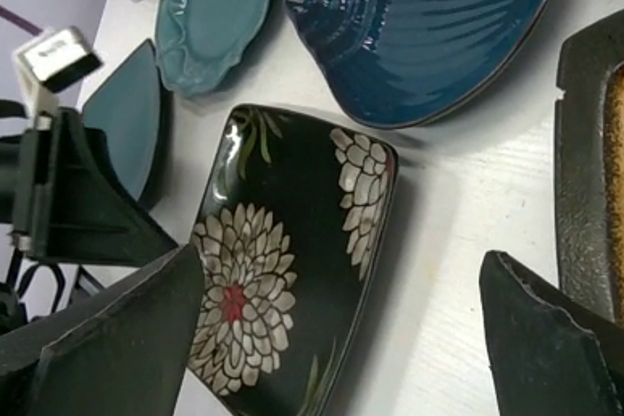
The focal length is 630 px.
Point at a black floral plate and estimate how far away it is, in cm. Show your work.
Location: (287, 234)
Edges: (232, 411), (323, 122)
Size in the image = sqrt((323 - 232)^2 + (411 - 122)^2) = 303 px
Real size: about 19.2 cm
Distance from the camera = focal length * real size / size in the image = 630 * 19.2 / 303 = 39.9 cm
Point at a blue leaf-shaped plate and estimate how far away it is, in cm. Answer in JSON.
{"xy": [423, 0], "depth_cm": 37.0}
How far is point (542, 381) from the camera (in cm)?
10.2
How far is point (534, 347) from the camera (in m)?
0.106
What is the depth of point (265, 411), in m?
0.384
